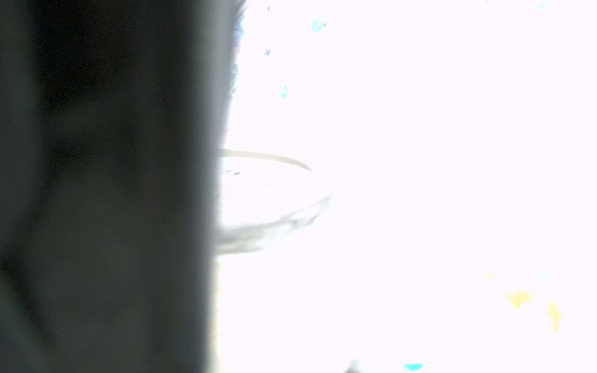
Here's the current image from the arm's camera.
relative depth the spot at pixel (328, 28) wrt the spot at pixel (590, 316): 19.2 cm
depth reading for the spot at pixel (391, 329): 47.0 cm
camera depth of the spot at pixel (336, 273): 51.8 cm
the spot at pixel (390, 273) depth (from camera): 48.3 cm
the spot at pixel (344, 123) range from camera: 55.2 cm
